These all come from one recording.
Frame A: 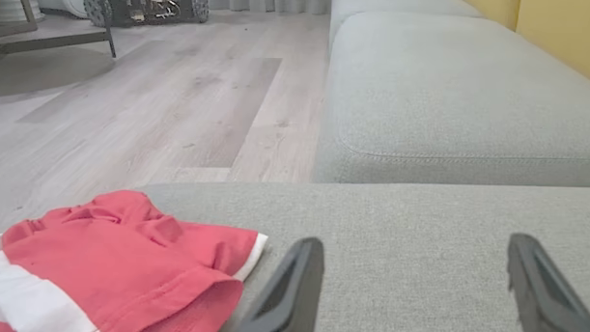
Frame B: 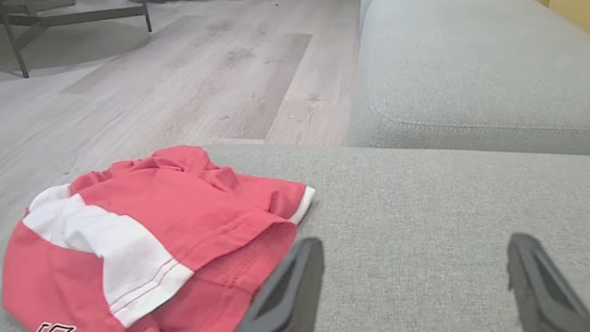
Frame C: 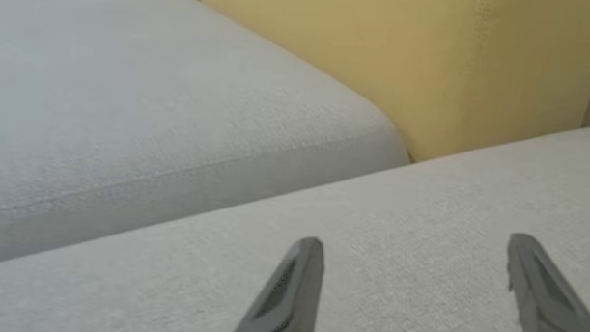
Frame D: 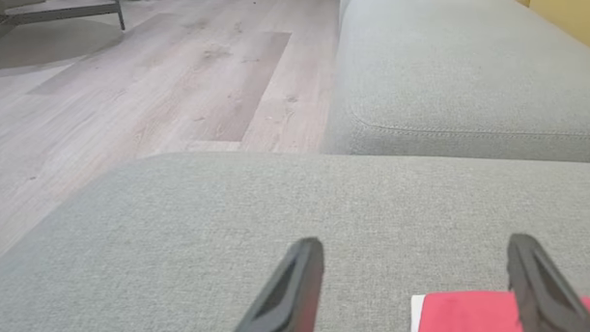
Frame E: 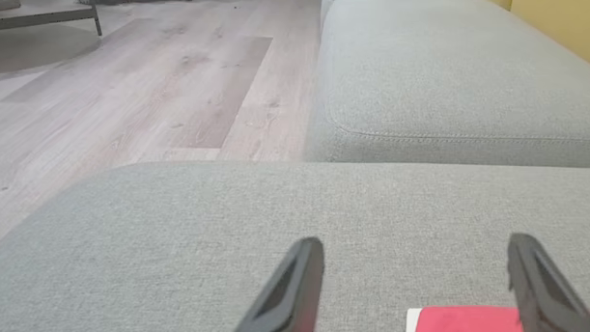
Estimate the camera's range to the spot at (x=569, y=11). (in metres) Around 1.08 metres.
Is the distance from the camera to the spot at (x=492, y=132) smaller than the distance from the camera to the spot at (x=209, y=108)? Yes
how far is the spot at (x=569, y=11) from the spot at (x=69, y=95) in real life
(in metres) Roughly 1.56 metres in a straight line.
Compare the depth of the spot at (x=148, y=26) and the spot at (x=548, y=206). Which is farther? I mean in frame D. The spot at (x=148, y=26), I'd say.
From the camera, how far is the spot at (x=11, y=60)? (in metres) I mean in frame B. Roughly 2.19 metres.
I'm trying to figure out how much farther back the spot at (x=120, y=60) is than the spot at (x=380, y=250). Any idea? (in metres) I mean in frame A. Estimated 2.12 metres.
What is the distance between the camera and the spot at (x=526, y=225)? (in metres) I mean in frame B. Approximately 0.33 metres.
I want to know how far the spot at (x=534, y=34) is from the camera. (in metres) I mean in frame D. The camera is 0.94 metres from the spot at (x=534, y=34).
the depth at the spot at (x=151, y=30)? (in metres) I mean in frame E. It's roughly 2.58 metres from the lens.
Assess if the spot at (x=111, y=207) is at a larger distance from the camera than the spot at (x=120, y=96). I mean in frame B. No
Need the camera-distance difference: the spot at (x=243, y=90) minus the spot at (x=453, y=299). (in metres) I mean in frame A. Roughly 1.73 metres farther from the camera.
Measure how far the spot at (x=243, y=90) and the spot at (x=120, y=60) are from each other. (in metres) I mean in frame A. Looks like 0.76 metres.
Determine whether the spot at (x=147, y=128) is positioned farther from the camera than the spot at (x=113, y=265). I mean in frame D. Yes
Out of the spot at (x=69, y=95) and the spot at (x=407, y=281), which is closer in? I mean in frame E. I'd say the spot at (x=407, y=281).
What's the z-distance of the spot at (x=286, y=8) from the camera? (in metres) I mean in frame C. Somewhere near 0.98 metres.
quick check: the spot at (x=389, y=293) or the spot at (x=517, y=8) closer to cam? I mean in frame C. The spot at (x=389, y=293).
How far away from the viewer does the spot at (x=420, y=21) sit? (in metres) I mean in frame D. I'd estimate 1.02 metres.
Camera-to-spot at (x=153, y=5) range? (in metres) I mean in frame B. 3.16 metres from the camera.
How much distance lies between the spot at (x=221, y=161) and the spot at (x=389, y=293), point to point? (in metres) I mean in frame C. Best guess: 0.31 metres.
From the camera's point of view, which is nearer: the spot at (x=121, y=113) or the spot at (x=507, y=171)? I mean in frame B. I'd say the spot at (x=507, y=171).
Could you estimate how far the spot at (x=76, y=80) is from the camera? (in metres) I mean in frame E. Roughly 1.90 metres from the viewpoint.
